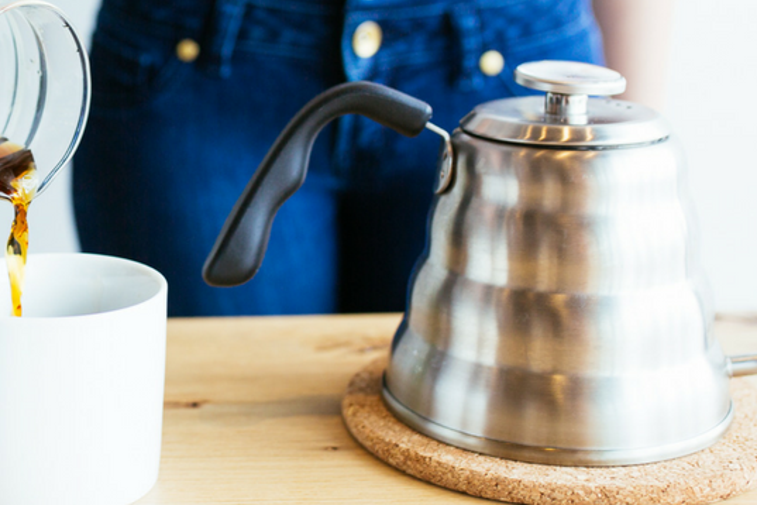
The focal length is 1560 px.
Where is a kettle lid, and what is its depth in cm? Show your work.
Location: (567, 110)
Edge pixels: (468, 113), (661, 116)
Apparent span = sqrt((661 - 468)^2 + (116 - 113)^2) = 193 px
True span ≈ 8.4 cm
Distance from the camera = focal length * true span / apparent span = 1560 * 8.4 / 193 = 67.9 cm
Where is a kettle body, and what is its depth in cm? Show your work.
Location: (561, 311)
Edge pixels: (508, 144), (612, 463)
Apparent span = sqrt((612 - 508)^2 + (463 - 144)^2) = 336 px
True span ≈ 14.3 cm
Distance from the camera = focal length * true span / apparent span = 1560 * 14.3 / 336 = 66.4 cm
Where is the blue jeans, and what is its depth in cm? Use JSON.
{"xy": [284, 50], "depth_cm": 88.6}
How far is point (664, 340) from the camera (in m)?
0.667
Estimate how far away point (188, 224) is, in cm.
91.9
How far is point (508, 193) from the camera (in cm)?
67.1
